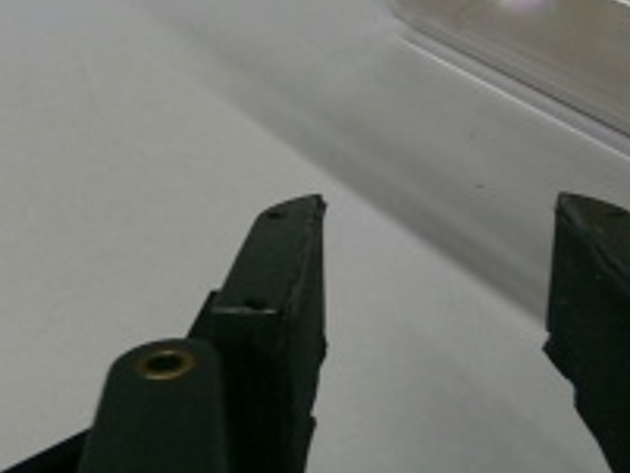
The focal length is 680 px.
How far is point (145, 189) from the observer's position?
19.7cm

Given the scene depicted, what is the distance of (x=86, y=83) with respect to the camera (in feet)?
0.754

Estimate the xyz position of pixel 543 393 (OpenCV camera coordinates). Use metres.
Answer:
(0.049, 0.034, 0.143)

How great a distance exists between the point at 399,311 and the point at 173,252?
62 mm

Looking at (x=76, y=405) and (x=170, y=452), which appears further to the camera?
(x=76, y=405)

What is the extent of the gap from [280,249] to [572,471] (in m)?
0.085

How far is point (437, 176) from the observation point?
0.597ft

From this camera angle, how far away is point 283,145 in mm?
198

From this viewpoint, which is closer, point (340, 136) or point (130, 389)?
point (130, 389)

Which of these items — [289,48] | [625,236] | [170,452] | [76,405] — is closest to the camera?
[170,452]

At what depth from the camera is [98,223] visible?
193 mm

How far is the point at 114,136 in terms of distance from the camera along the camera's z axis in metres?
0.213

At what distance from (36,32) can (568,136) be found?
0.189 metres

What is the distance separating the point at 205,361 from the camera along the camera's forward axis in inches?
2.77

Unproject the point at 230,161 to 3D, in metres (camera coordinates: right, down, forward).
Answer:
(-0.024, -0.022, 0.198)

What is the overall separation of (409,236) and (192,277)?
56 mm

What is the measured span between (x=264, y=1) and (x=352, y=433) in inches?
6.26

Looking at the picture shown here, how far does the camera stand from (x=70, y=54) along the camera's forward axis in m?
0.240

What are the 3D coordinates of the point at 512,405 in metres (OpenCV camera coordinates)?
(0.042, 0.036, 0.143)

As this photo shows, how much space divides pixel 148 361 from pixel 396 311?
0.097 m

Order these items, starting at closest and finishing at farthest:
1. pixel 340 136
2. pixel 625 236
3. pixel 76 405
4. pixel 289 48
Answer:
pixel 625 236
pixel 76 405
pixel 340 136
pixel 289 48

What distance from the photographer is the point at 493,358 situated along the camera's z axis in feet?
0.491

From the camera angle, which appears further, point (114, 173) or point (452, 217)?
point (114, 173)
